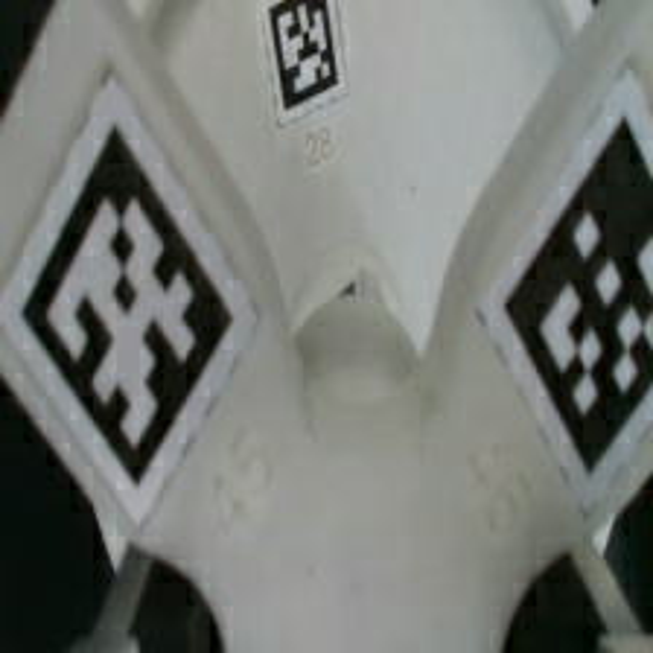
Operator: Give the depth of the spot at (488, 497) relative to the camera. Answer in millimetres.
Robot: 64
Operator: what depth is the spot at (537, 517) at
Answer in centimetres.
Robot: 6.4
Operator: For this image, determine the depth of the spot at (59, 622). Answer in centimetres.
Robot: 19.9
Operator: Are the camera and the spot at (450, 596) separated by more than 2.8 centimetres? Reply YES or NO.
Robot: YES
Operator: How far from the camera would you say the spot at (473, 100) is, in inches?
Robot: 6.4
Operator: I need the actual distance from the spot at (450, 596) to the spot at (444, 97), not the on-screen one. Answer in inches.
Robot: 4.7
